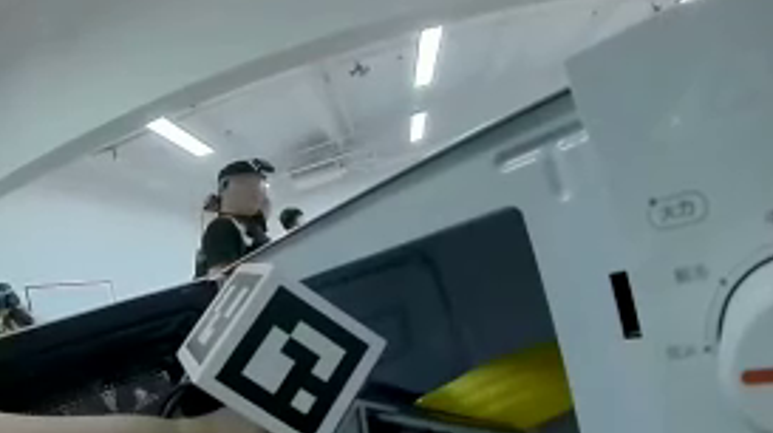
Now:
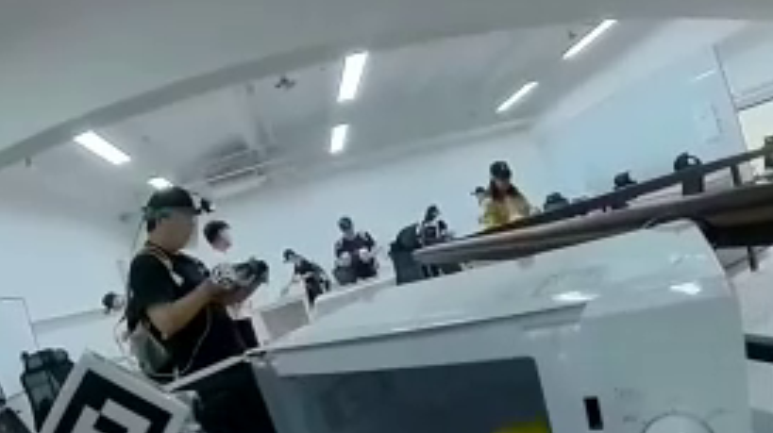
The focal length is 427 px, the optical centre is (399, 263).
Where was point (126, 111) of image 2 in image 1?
[196, 96]
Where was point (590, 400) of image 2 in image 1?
[618, 277]
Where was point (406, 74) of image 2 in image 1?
[484, 59]
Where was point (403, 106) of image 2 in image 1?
[482, 90]
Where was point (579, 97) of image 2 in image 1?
hidden
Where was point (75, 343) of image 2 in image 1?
hidden
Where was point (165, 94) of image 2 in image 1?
[232, 77]
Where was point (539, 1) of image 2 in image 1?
out of view
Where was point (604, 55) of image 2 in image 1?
hidden
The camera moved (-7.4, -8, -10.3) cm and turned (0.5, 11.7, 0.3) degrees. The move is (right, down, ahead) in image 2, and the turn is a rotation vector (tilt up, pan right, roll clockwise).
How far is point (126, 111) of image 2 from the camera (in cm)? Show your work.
Same point in image 1: (196, 96)
Lens distortion: too large to triangulate
Depth by eye ≈ 180.5 cm
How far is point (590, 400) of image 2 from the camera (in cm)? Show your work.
Same point in image 1: (618, 277)
Lens distortion: too large to triangulate
Depth by eye ≈ 24.7 cm
